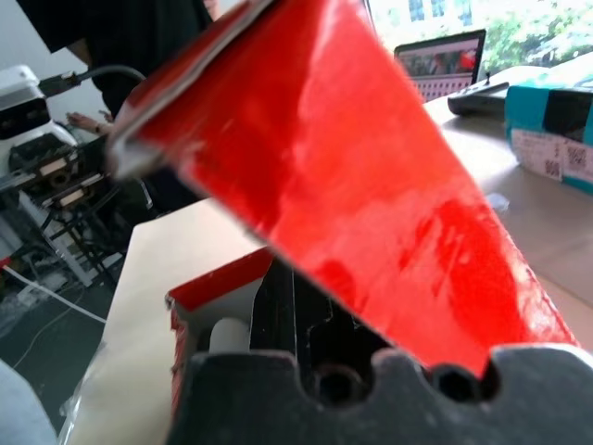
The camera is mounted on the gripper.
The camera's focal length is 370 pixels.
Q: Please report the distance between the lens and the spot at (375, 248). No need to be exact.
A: 9 cm.
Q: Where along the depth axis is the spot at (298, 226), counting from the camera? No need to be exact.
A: 8 cm.
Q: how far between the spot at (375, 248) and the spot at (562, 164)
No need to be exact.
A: 36 cm.
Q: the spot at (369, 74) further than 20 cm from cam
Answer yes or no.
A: No.
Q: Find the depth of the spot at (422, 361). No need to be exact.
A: 9 cm.
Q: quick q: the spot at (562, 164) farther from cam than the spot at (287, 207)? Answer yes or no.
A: Yes.
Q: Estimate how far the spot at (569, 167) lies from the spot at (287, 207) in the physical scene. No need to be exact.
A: 38 cm.
